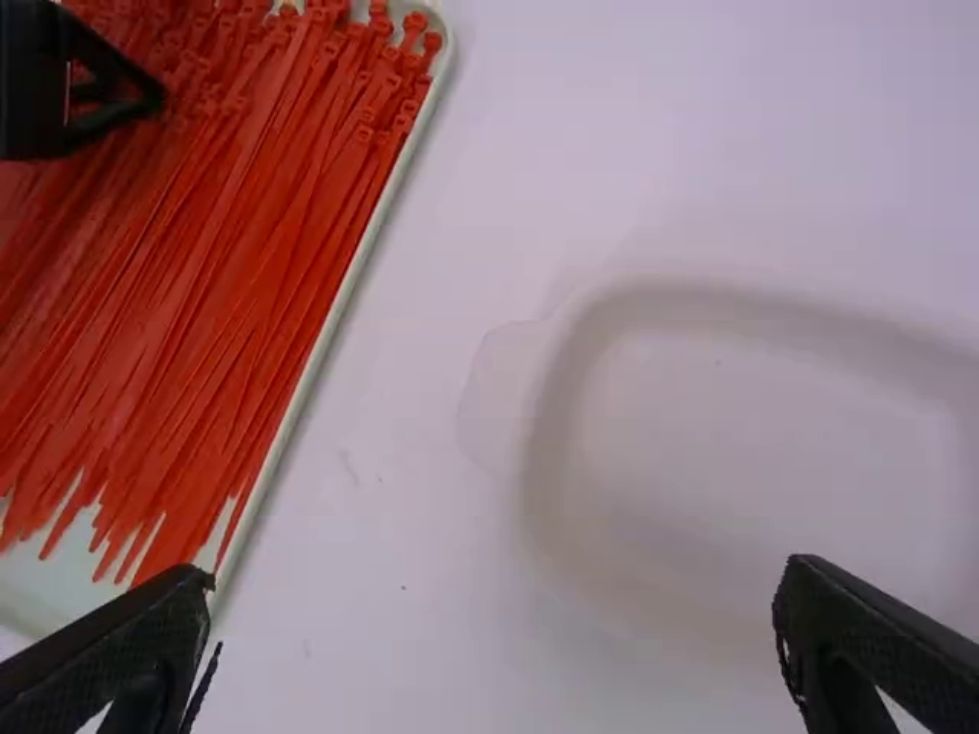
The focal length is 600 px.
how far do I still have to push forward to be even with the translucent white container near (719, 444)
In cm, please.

I'd say 14.5 cm.

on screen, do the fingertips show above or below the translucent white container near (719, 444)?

In the camera image, the fingertips are below the translucent white container near (719, 444).

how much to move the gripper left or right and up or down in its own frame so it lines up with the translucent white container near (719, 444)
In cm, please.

Move the gripper 9.5 cm right and 6.5 cm down.

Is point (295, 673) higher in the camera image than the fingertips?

No.

